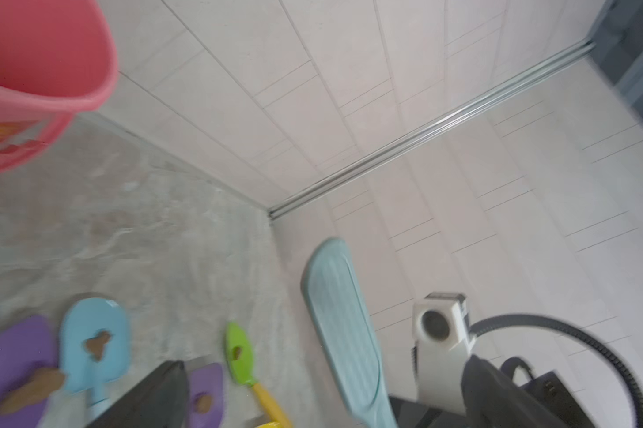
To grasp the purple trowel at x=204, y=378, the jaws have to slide left.
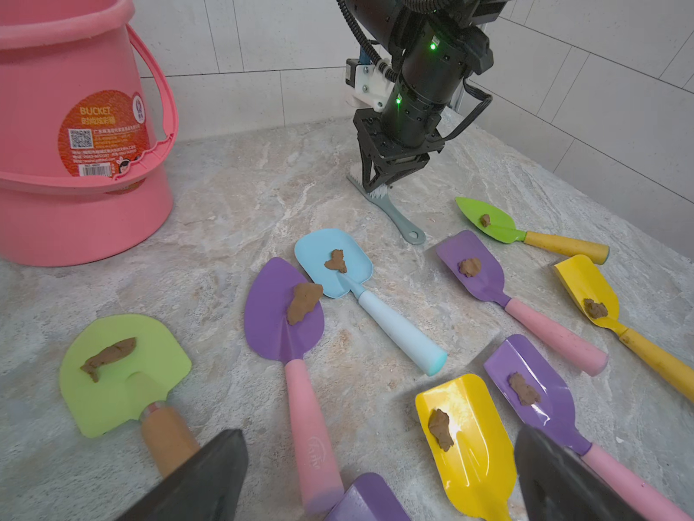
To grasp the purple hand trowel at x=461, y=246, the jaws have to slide right.
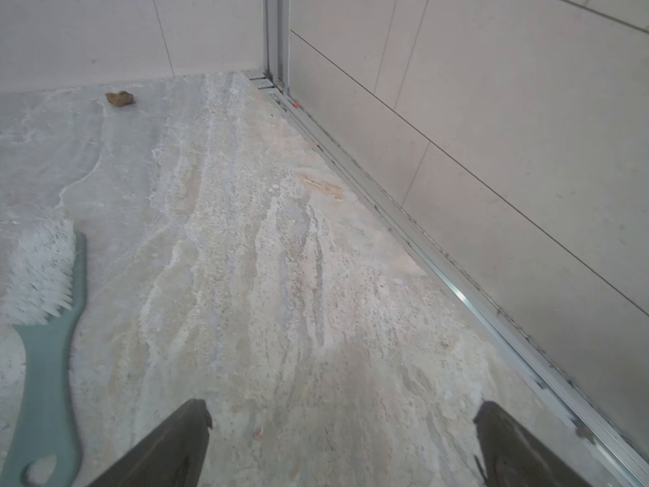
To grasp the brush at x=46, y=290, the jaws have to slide left.
